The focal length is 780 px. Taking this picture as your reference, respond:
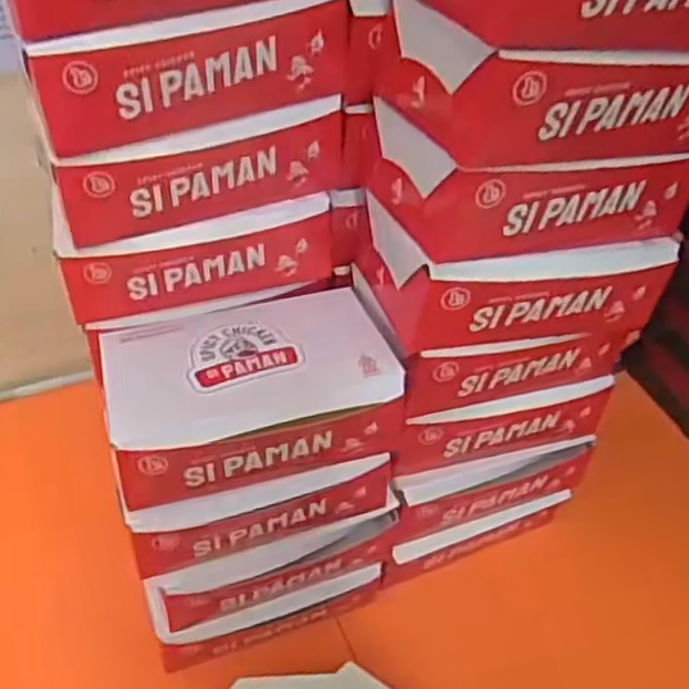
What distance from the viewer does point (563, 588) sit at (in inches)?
36.49

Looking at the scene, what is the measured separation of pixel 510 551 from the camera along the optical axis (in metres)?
0.977

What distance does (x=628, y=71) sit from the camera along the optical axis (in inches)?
15.55

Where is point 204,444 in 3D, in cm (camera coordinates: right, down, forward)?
(-8.2, 5.8, 45.5)

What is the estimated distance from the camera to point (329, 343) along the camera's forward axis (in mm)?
496

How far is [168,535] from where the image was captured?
494 millimetres

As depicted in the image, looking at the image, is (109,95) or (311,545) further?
(311,545)

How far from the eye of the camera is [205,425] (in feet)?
1.491

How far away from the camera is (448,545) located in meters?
0.651

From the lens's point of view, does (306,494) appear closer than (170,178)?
No

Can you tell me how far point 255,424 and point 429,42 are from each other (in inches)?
9.12

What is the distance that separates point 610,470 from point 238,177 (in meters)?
0.607

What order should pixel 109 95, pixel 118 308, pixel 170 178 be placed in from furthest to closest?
pixel 118 308
pixel 170 178
pixel 109 95

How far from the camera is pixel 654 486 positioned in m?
0.853

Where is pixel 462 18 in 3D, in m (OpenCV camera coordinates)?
(0.057, -0.157, 0.376)

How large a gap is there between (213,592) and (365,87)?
0.358 m

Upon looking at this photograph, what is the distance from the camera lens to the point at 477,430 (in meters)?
0.575

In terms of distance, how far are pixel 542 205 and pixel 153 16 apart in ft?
0.759

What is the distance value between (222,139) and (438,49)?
13.3 cm

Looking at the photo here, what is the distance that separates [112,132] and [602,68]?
0.258 metres

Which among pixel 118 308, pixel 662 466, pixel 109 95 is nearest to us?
pixel 109 95

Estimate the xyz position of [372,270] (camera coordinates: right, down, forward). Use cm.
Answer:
(1.9, -5.1, 53.4)

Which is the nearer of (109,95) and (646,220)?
(109,95)
